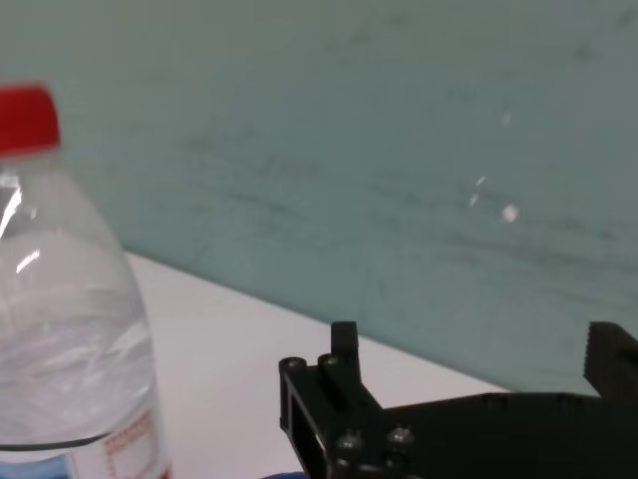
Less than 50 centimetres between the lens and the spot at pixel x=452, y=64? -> yes
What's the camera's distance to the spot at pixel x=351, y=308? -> 52.0 centimetres
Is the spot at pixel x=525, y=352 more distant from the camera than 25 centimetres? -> yes
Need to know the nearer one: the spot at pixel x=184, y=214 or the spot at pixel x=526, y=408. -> the spot at pixel x=526, y=408
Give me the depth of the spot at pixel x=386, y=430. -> 10.3 centimetres
